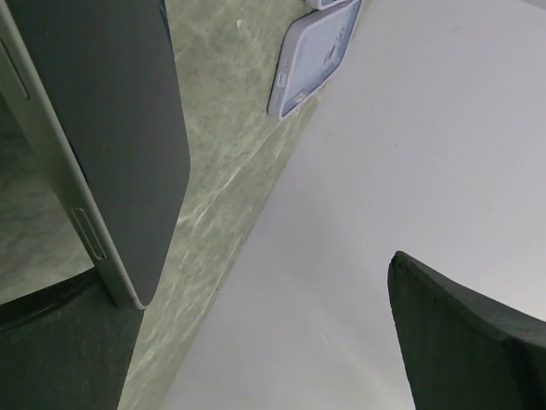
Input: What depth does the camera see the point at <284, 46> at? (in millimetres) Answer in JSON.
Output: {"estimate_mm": 273}
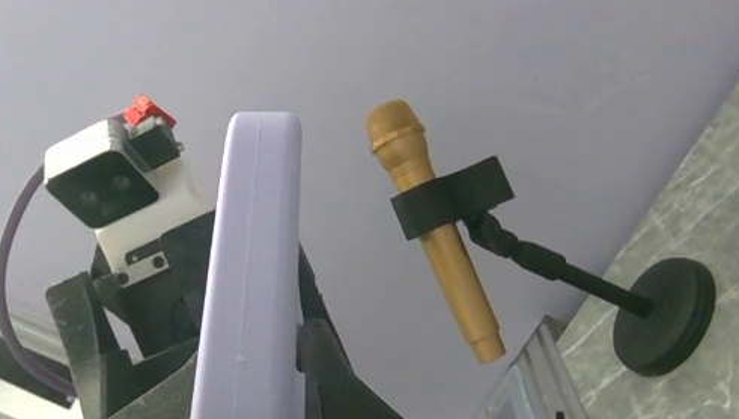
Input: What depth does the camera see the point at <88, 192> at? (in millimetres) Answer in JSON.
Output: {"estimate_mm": 294}
